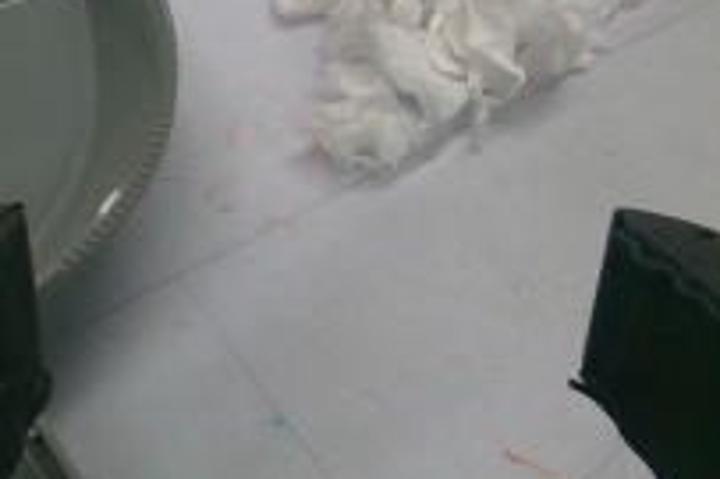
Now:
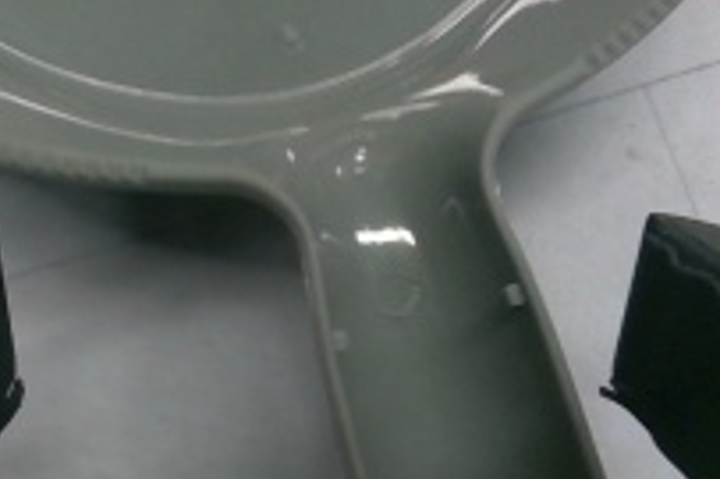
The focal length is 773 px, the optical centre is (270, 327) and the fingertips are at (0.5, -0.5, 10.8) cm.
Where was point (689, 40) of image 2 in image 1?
[204, 239]
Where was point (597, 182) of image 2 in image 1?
[158, 350]
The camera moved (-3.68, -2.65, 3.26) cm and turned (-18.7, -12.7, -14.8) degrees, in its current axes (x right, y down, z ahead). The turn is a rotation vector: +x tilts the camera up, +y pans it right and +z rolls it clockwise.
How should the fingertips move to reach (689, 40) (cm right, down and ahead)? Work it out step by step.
Same point in image 1: (204, 239)
Lens distortion: small
Without the rotation = (204, 239) rotated by (18.7, 12.7, 14.8) degrees = (441, -29)
Disparity in x = 441 - 689 = -248 px
Pixels from centre = 441 - 270 = 171 px
Depth = (focal length · move right - pixels from centre · move ahead) / disparity = (773 · (-3.68) - 171 · 3.26) / (-248) = (-2844.64 - 557.46) / (-248) = -3402.1 / (-248) = 13.7 cm
Right of the camera = (x - centre x) · depth / focal length = (689 - 270) · 13.7 / 773 = 7.4 cm
Down from the camera = (y - centre y) · depth / focal length = (40 - 327) · 13.7 / 773 = -5.1 cm
Offset = (right, down, depth) - fingertips = (7.4, -5.1, 13.7) - (0.5, -0.5, 10.8) = (6.9, -4.6, 2.9) cm
Would the fingertips close on that exact spot? no
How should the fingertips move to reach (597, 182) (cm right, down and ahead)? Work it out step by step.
Same point in image 1: (158, 350)
Lens distortion: small
Without the rotation = (158, 350) rotated by (18.7, 12.7, 14.8) degrees = (360, 85)
Disparity in x = 360 - 597 = -237 px
Pixels from centre = 360 - 270 = 90 px
Depth = (focal length · move right - pixels from centre · move ahead) / disparity = (773 · (-3.68) - 90 · 3.26) / (-237) = (-2844.64 - 293.4) / (-237) = -3138.04 / (-237) = 13.2 cm
Right of the camera = (x - centre x) · depth / focal length = (597 - 270) · 13.2 / 773 = 5.6 cm
Down from the camera = (y - centre y) · depth / focal length = (182 - 327) · 13.2 / 773 = -2.5 cm
Offset = (right, down, depth) - fingertips = (5.6, -2.5, 13.2) - (0.5, -0.5, 10.8) = (5.1, -2.0, 2.4) cm
Would the fingertips close on that exact spot? no
